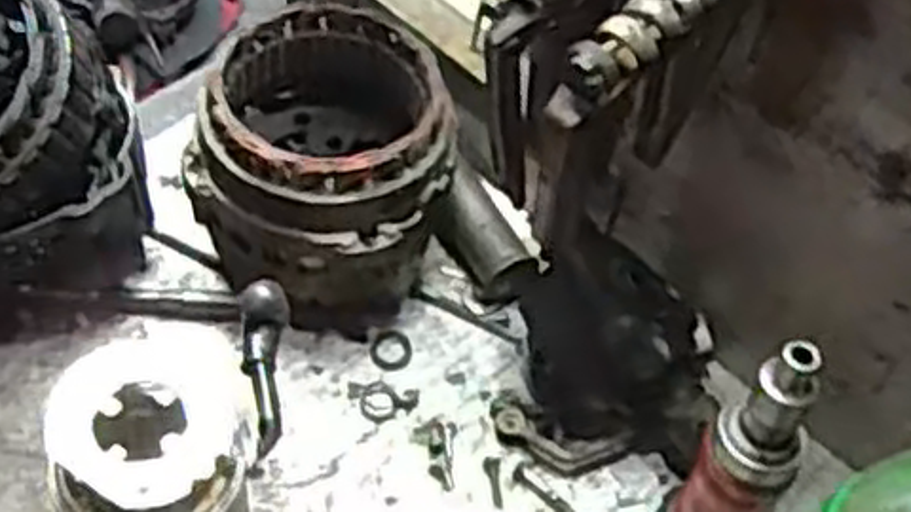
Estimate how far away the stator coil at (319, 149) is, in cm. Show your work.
Endpoints: (319, 3), (319, 329)
Real size ≈ 17.0 cm
Size in the image = 329 − 3 = 326 px
Focal length ≈ 1290 px
Depth = focal length × real size ÷ size in the image = 1290 × 17.0 ÷ 326 = 67.3 cm
